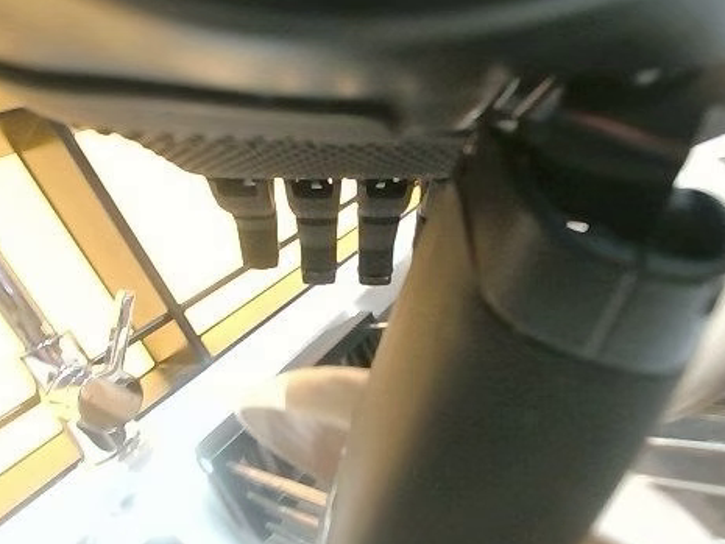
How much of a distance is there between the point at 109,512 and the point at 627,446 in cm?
34.2

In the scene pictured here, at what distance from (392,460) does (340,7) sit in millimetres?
61

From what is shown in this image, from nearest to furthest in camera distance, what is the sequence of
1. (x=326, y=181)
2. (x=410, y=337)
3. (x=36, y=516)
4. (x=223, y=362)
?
(x=410, y=337)
(x=326, y=181)
(x=36, y=516)
(x=223, y=362)

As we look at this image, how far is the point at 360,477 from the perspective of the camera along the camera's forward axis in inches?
3.09

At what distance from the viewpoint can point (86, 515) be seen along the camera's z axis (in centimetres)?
30.3

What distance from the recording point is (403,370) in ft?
0.227

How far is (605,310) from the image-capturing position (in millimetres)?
54

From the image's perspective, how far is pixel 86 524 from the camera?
0.970 ft

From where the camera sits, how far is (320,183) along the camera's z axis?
11.9 centimetres

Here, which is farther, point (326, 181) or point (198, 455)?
point (198, 455)

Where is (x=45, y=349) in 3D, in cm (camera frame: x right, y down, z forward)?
(-24.5, 6.1, 36.2)

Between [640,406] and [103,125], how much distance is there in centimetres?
8.0

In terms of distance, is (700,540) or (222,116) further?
(700,540)

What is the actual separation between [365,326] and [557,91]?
1.364ft

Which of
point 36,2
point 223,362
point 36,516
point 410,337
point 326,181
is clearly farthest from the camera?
point 223,362

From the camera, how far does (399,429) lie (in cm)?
7.0

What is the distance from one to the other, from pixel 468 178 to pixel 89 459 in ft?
1.276

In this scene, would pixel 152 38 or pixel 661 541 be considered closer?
pixel 152 38

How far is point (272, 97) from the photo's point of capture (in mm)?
58

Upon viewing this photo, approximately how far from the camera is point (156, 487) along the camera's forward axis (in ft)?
1.059

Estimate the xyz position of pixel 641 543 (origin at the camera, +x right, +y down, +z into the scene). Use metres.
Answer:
(0.088, 0.085, 0.144)

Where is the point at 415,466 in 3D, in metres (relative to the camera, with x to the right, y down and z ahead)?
(0.008, 0.030, 0.070)

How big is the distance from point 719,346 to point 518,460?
0.851 ft
